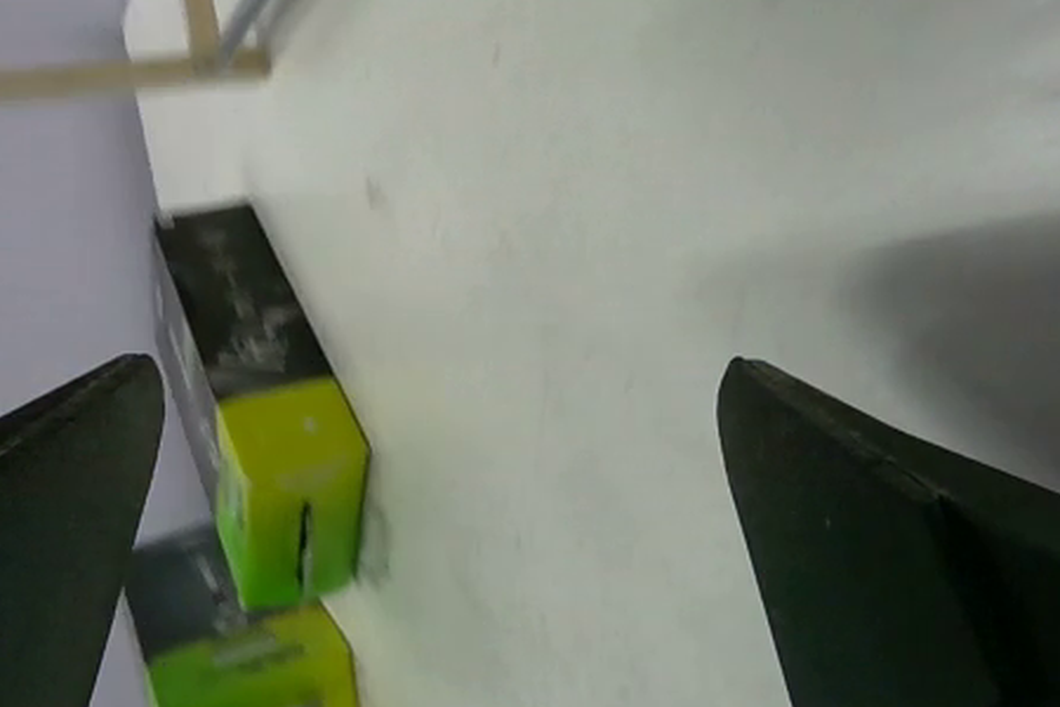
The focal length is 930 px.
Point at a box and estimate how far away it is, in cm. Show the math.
Position in the image: (253, 689)
Opposite edges: (150, 676), (338, 629)
Span in the image = √((338 − 150)² + (676 − 629)²) = 194 px
Actual span ≈ 9.6 cm
Distance = focal length × actual span / span in the image = 930 × 9.6 / 194 = 46.0 cm
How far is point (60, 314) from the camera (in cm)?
78.3
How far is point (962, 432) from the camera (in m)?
0.14
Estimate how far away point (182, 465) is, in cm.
80.2
